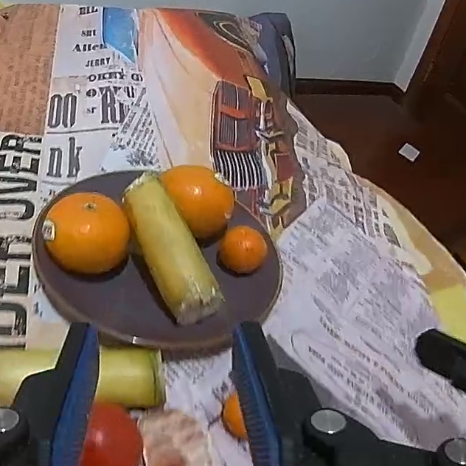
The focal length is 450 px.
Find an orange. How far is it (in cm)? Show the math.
Pixel: (84, 228)
Edges: (41, 233), (130, 233)
Size in pixels = 130 - 41 = 89 px
Actual size ≈ 6.3 cm
Depth = focal length * actual size / size in pixels = 450 * 6.3 / 89 = 31.9 cm
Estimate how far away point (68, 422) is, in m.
0.08
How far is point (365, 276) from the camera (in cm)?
38.5
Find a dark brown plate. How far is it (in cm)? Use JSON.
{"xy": [121, 301], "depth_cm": 31.9}
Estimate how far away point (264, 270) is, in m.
0.36
